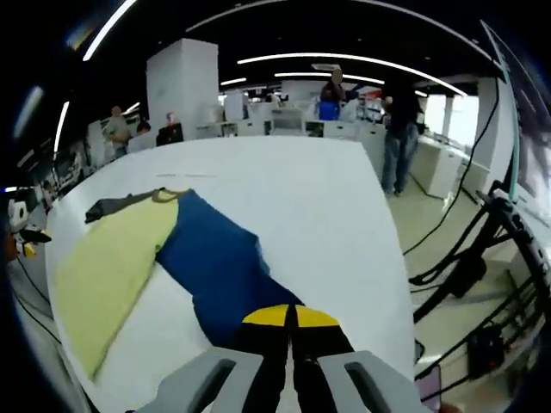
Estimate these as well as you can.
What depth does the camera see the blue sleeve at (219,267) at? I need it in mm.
217
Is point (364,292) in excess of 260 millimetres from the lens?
no
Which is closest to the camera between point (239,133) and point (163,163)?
point (163,163)
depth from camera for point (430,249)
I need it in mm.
1214
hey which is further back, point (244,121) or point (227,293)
point (244,121)
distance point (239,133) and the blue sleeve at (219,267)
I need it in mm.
2412
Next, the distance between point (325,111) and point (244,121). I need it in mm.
1056
